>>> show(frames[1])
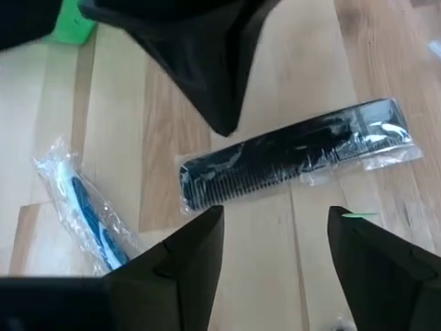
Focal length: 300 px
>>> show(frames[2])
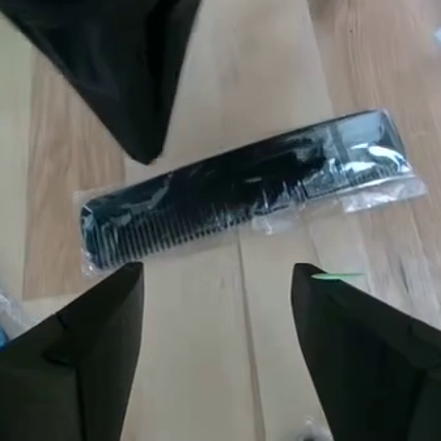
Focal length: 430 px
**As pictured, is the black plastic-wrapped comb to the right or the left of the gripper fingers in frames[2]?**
right

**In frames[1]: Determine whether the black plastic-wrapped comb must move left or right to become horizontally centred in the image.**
left

